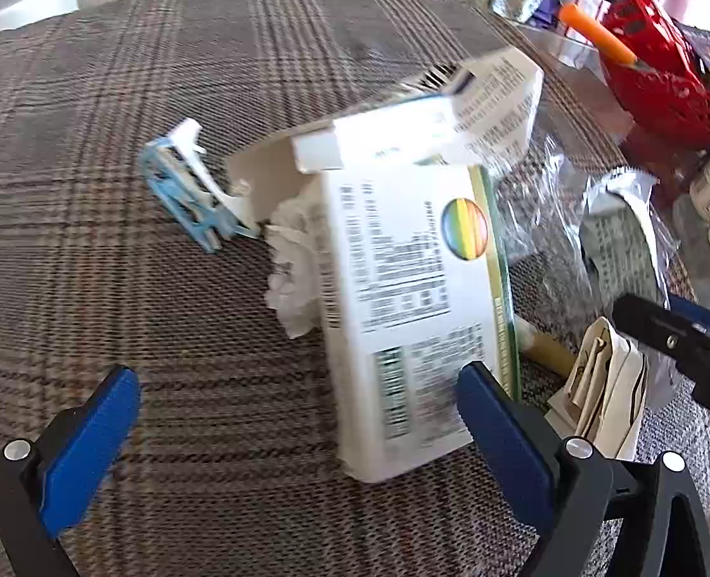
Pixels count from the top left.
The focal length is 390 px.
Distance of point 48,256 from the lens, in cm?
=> 13.9 cm, roughly.
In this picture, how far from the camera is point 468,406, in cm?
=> Depth: 10.7 cm.
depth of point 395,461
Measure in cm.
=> Close to 10.8 cm.
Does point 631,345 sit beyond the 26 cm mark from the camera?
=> no
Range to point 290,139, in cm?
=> Its depth is about 13.3 cm.
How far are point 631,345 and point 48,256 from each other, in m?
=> Just about 0.251 m.
